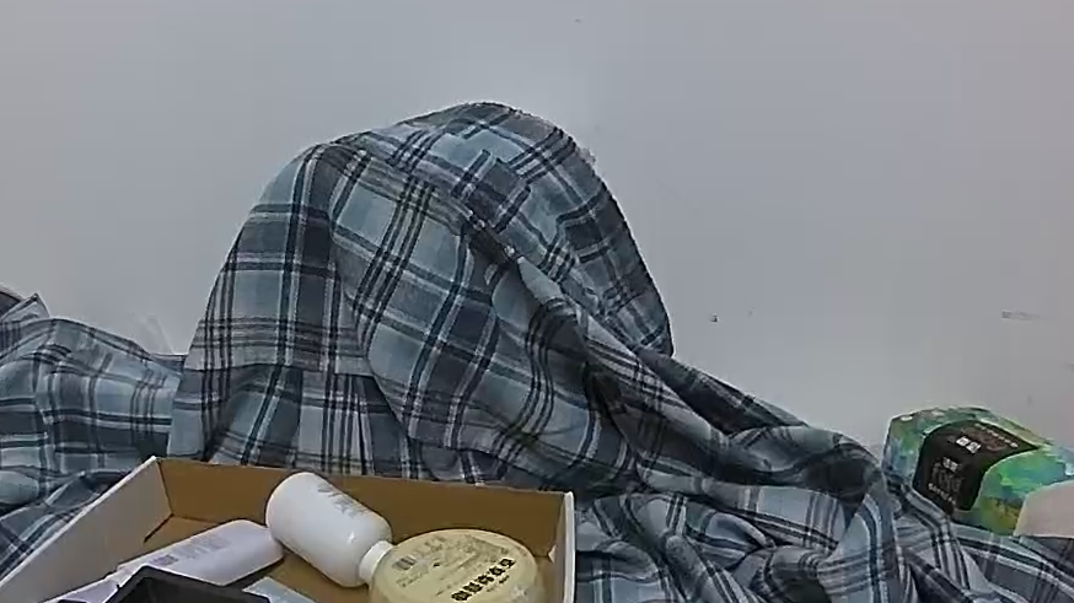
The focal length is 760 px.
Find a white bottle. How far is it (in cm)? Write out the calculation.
Location: (328, 529)
Opposite edges: (305, 560), (347, 495)
Apparent size = sqrt((347 - 305)**2 + (560 - 495)**2) = 77 px
Actual size ~ 3.9 cm
Distance from the camera = focal length * actual size / apparent size = 760 * 3.9 / 77 = 38.5 cm
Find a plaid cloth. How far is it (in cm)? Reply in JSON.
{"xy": [677, 555], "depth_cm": 35.0}
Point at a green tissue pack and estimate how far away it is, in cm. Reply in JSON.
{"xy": [983, 472], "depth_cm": 35.3}
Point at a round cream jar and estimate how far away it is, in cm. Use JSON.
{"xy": [463, 592], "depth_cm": 28.3}
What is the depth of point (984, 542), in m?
0.317
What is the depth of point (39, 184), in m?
0.605
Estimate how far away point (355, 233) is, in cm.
39.1
